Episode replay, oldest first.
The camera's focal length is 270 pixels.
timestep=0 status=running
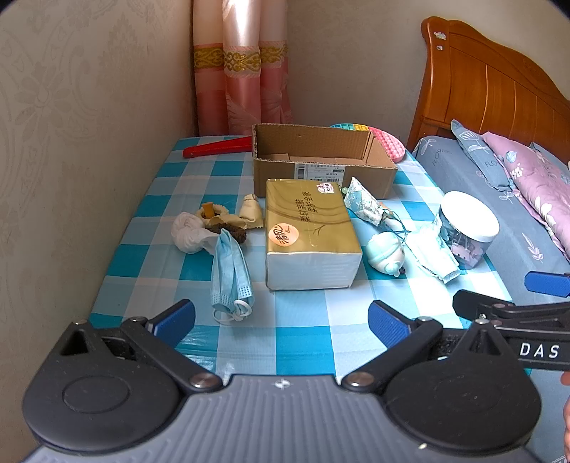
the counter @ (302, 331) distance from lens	26 cm
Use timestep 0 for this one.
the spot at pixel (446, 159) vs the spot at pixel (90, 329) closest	the spot at pixel (90, 329)
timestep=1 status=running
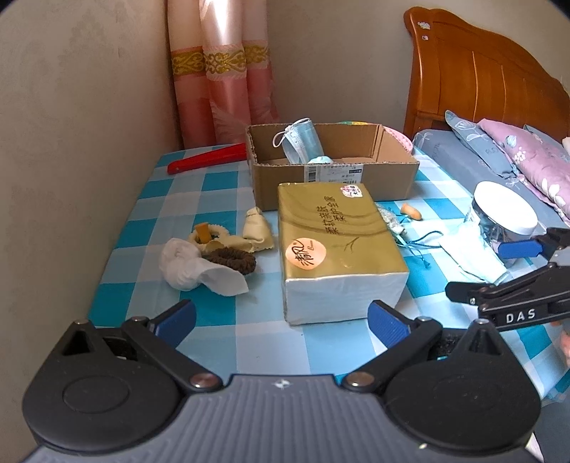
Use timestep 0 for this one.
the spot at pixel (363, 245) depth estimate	35 cm
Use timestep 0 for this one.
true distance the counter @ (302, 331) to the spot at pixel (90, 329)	21 cm
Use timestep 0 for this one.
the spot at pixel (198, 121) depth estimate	68 cm
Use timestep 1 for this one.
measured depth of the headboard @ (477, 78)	85 cm
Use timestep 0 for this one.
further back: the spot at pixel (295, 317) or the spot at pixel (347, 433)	the spot at pixel (295, 317)
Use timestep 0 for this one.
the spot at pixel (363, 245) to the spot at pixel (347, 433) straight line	32 cm
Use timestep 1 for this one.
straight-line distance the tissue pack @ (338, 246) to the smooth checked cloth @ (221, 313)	12 cm
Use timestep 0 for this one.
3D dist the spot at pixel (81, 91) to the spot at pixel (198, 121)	51 cm
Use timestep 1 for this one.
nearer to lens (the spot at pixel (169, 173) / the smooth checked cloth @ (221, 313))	the smooth checked cloth @ (221, 313)
